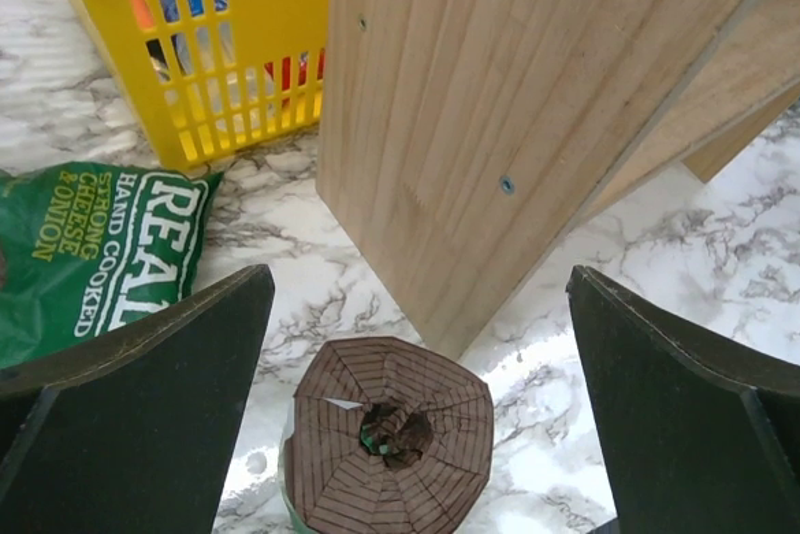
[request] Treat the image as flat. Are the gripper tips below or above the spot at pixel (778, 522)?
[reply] above
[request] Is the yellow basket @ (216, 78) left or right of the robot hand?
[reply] left
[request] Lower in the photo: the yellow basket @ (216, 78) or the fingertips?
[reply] the fingertips
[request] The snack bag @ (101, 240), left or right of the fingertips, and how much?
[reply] left 24cm
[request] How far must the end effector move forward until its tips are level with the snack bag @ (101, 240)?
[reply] 15cm
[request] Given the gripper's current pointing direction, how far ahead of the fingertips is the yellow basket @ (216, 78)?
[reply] 24cm
